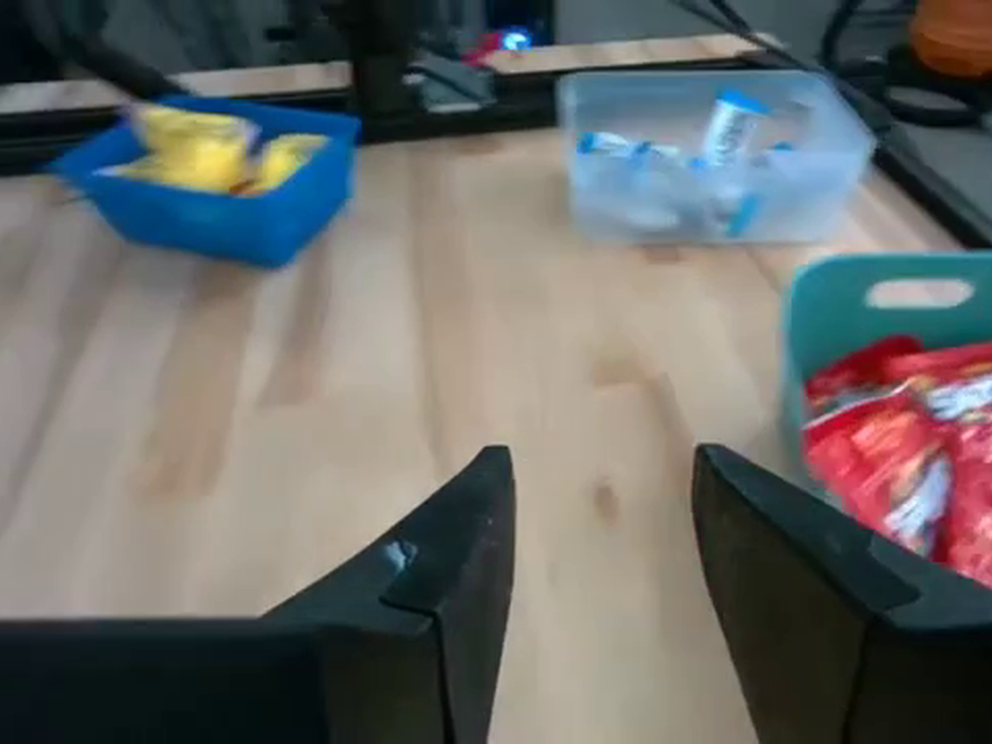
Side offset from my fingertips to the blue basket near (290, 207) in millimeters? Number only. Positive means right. -171
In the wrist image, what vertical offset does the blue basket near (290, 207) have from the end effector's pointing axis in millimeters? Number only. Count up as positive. +4
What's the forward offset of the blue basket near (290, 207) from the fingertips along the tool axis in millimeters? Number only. 315
